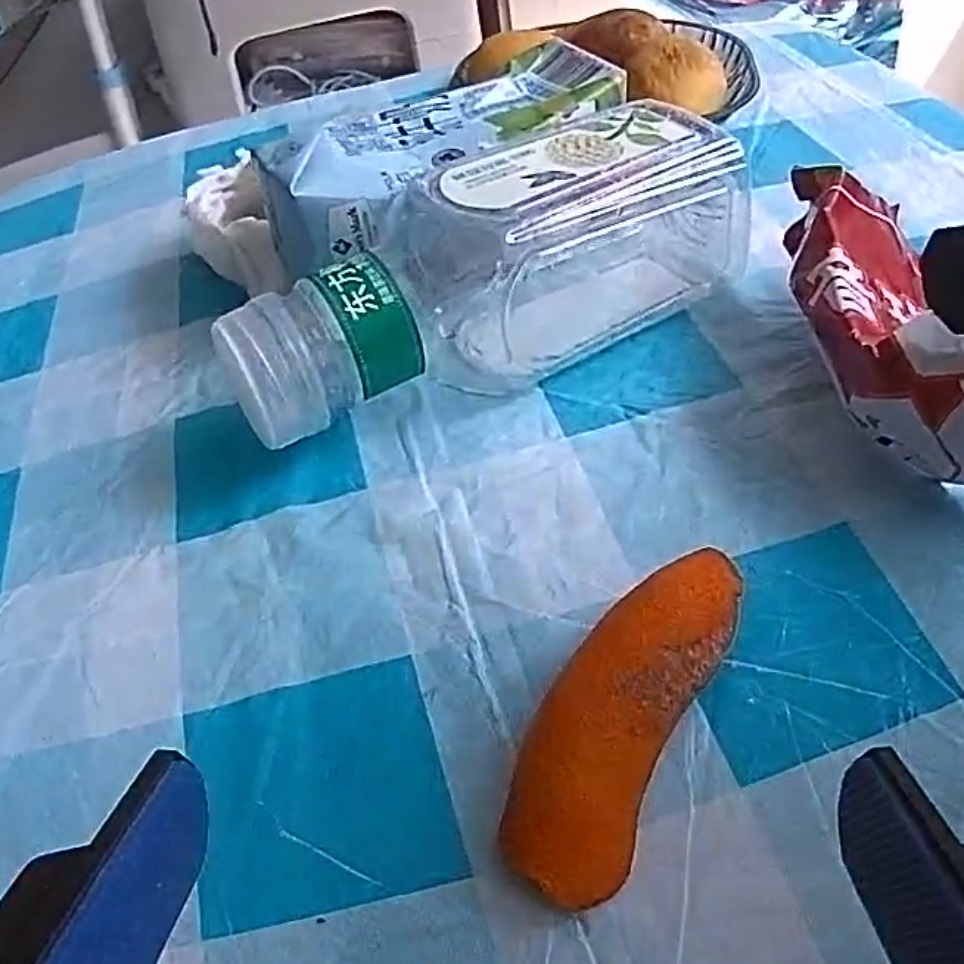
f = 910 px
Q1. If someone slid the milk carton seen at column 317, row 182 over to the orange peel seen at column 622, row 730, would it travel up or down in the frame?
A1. down

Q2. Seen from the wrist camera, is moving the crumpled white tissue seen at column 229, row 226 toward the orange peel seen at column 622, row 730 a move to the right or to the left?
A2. right

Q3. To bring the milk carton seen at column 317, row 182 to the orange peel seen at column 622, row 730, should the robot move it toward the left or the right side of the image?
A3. right

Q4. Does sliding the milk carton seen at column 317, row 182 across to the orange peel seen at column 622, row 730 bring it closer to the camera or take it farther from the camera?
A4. closer

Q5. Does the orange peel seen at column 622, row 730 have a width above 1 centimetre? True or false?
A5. true

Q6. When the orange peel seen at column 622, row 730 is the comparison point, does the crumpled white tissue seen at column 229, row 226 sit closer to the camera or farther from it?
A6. farther

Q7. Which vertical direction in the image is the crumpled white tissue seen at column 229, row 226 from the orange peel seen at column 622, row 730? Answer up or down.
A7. up

